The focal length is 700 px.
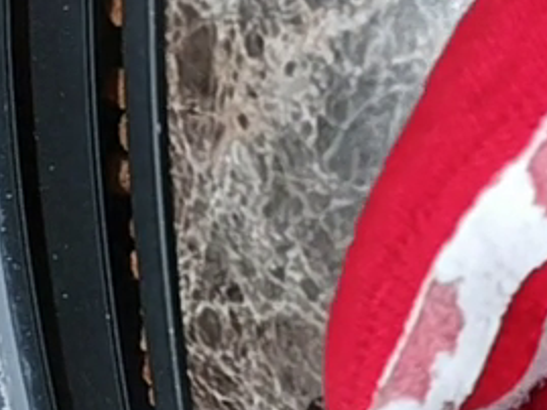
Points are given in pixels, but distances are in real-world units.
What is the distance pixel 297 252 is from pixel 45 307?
78 millimetres

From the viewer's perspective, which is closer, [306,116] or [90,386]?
[306,116]

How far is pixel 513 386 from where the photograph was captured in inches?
2.69

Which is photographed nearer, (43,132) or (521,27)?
(521,27)

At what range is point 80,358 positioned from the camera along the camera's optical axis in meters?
0.152

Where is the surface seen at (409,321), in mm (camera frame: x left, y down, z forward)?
(-13, 11, 63)

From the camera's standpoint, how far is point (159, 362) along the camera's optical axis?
13.5 cm

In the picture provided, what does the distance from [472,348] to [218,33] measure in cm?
6.7

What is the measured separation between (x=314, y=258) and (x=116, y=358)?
60mm

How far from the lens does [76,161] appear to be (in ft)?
0.445

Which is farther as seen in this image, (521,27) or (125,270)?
(125,270)

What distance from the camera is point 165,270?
0.418ft

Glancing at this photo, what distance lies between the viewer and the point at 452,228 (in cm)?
6.0

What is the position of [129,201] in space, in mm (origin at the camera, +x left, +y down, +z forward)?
(29, -1, 138)

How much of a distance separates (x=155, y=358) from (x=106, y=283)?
1.8cm

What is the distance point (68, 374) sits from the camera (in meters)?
0.156

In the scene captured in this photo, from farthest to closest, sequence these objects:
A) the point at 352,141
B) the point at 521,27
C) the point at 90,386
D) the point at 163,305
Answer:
the point at 90,386 > the point at 163,305 > the point at 352,141 > the point at 521,27

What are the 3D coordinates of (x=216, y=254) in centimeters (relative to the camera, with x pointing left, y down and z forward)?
(1.0, 0.8, 11.9)

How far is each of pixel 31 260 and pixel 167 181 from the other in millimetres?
54

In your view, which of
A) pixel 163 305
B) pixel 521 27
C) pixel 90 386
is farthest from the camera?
pixel 90 386

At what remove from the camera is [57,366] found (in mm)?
161

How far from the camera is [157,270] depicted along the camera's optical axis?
129 mm

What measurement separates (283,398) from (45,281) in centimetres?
6.8
